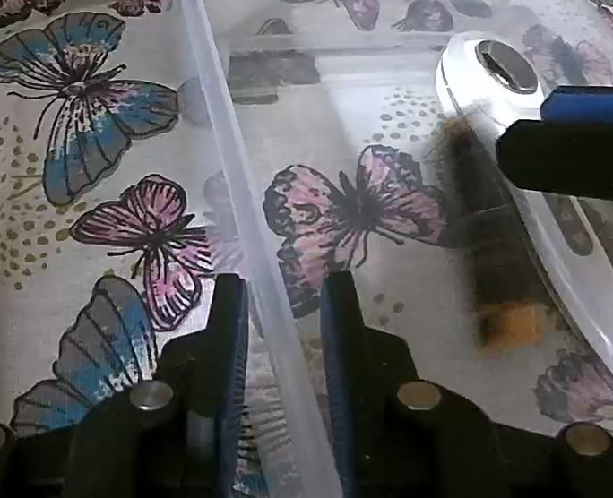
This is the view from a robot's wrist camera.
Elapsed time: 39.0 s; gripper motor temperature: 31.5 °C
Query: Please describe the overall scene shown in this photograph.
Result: A dark gripper with two jaws reaches over a light cloth printed with pink, blue and grey butterflies. A clear container with a pale rim rests on the cloth. To the right there are a white object with a dark oval area at its end and a blurry dark item with an orange section.
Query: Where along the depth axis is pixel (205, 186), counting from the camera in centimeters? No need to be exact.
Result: I'd say 19 centimetres.
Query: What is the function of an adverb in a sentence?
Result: An adverb modifies a verb, an adjective, another adverb or a whole clause.
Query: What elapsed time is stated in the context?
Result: 39.0 s
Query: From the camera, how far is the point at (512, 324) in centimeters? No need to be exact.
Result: Its depth is about 18 centimetres.
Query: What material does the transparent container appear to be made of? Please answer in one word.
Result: Plastic
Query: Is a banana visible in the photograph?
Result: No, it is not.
